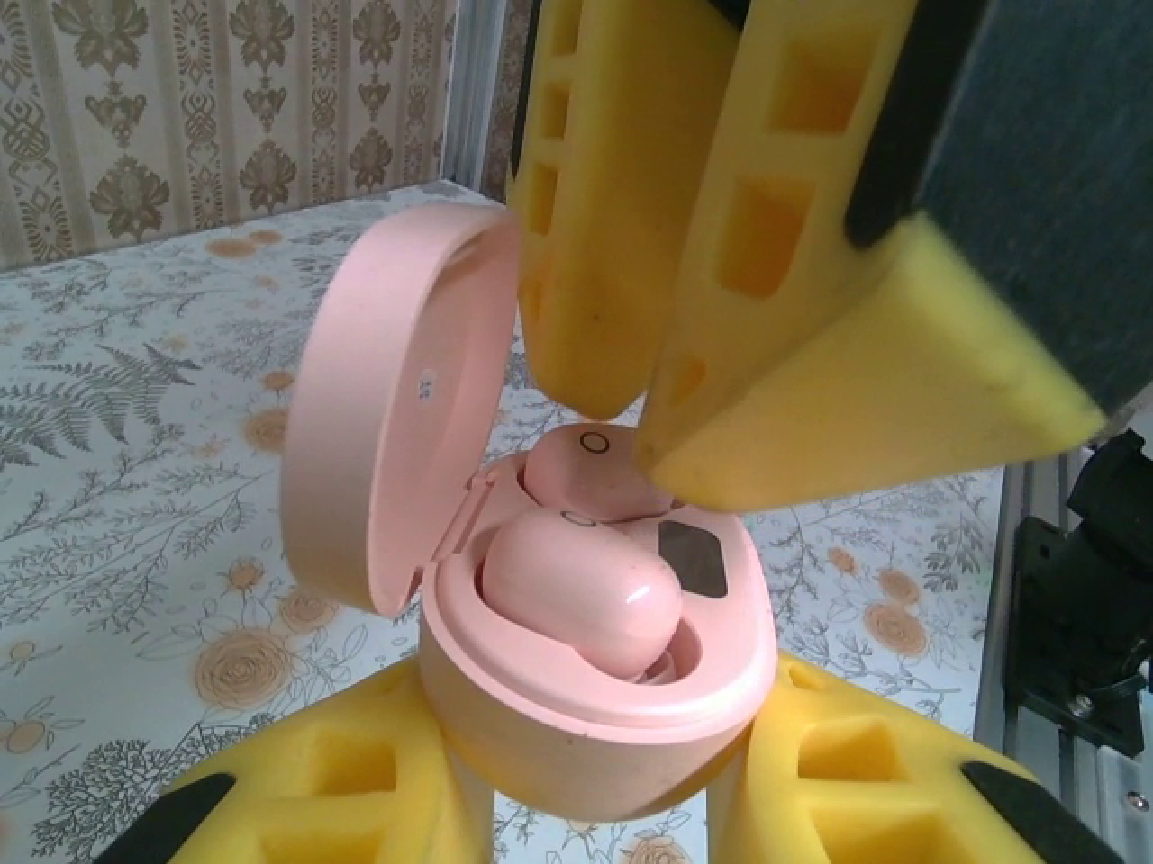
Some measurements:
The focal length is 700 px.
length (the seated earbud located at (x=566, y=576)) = 2 centimetres
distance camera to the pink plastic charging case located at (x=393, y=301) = 6 centimetres
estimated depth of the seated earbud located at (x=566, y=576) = 7 centimetres
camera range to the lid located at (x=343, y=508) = 6 centimetres
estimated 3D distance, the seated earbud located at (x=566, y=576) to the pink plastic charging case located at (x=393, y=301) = 3 centimetres
